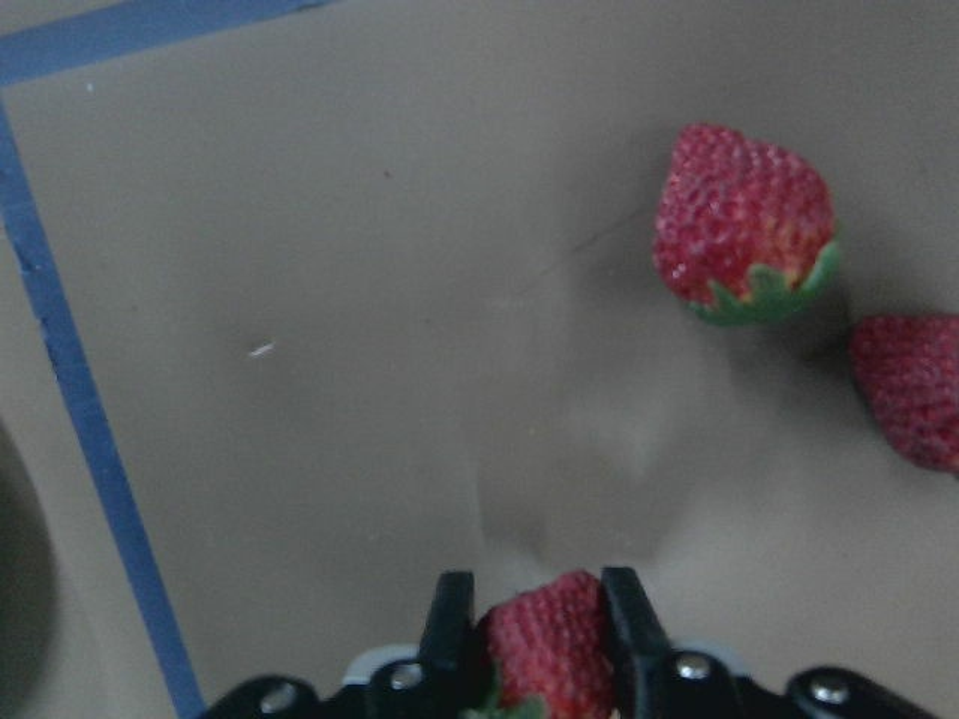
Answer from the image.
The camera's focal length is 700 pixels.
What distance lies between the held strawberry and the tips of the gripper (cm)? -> 2.9 cm.
